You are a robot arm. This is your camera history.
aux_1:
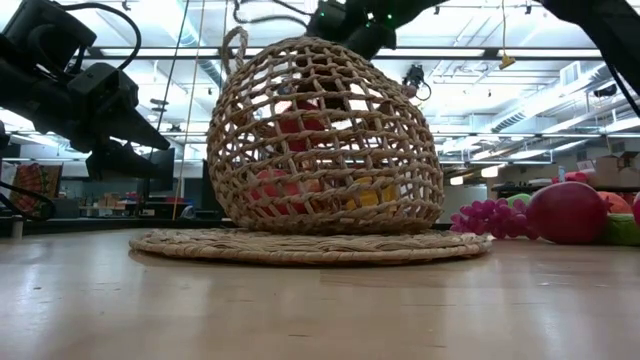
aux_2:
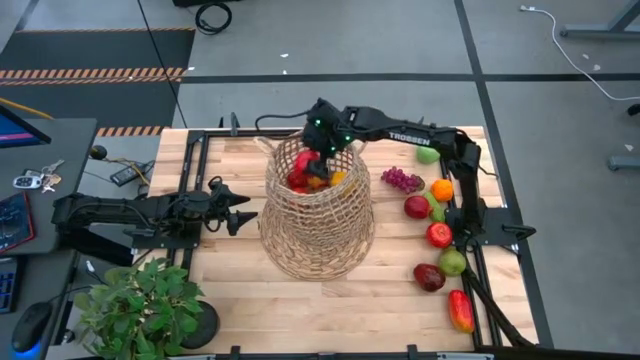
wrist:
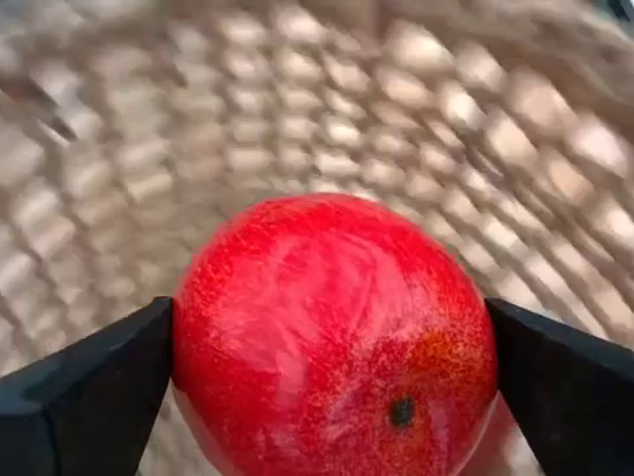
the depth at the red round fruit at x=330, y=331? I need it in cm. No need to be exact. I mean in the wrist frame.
That's 8 cm.
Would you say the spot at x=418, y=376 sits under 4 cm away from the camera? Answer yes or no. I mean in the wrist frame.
no
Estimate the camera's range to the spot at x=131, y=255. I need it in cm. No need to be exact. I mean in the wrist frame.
The camera is 25 cm from the spot at x=131, y=255.
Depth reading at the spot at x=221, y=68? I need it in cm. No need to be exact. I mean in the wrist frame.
The depth is 17 cm.
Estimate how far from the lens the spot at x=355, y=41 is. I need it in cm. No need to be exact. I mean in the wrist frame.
About 15 cm from the camera.
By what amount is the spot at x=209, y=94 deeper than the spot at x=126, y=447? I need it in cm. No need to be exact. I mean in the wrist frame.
Approximately 11 cm.
